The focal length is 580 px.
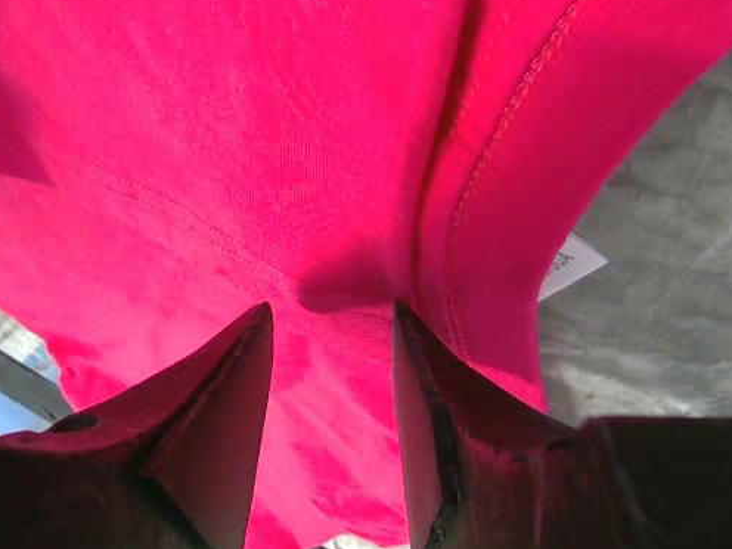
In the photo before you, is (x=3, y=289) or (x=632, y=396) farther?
(x=3, y=289)

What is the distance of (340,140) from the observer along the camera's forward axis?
114 millimetres

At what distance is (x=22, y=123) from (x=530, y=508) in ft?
0.613

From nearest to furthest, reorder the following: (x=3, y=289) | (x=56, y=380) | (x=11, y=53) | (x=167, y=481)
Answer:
(x=167, y=481) < (x=11, y=53) < (x=3, y=289) < (x=56, y=380)

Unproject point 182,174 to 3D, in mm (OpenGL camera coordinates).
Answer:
(-48, 26, -151)

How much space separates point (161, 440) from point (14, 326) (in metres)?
0.387

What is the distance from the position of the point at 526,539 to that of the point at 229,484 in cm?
6.7

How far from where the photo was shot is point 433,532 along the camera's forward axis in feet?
0.256

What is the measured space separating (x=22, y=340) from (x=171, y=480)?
40.5 centimetres

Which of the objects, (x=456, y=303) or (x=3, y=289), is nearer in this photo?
(x=456, y=303)

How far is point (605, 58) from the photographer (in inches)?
3.20

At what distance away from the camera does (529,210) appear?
10.6cm

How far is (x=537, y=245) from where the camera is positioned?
0.111 m

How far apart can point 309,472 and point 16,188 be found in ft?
0.540

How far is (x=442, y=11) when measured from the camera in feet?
0.282

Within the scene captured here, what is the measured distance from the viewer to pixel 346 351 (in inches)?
6.78

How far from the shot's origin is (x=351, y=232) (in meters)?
0.131

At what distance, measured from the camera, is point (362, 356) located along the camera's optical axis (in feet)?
0.556

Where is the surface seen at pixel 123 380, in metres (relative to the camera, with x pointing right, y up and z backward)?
(-0.133, -0.058, -0.316)

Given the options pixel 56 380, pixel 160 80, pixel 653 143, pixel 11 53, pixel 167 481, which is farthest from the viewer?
pixel 56 380

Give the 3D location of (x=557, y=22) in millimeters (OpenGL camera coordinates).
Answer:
(27, 35, -80)

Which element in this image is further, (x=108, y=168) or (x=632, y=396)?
(x=108, y=168)

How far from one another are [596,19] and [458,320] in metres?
0.074
